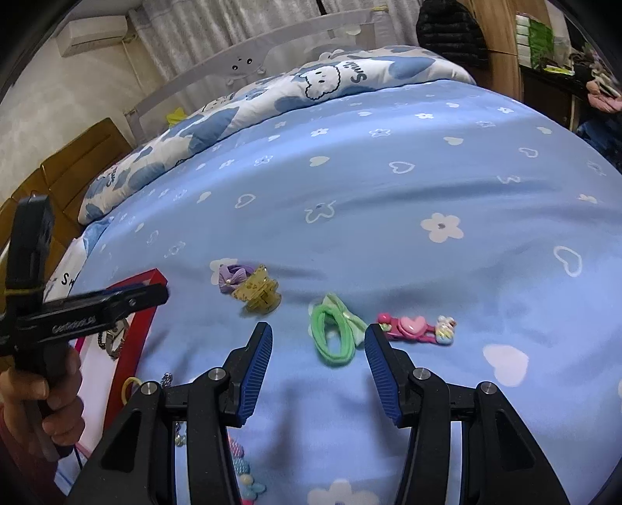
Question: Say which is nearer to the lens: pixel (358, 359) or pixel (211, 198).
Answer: pixel (358, 359)

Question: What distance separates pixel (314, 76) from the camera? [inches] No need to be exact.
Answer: 27in

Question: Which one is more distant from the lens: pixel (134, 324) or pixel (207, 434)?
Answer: pixel (134, 324)

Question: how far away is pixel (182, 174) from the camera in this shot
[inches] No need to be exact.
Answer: 25in

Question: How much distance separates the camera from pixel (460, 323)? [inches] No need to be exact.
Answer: 6in

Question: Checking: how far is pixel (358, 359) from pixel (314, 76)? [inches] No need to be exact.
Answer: 37in

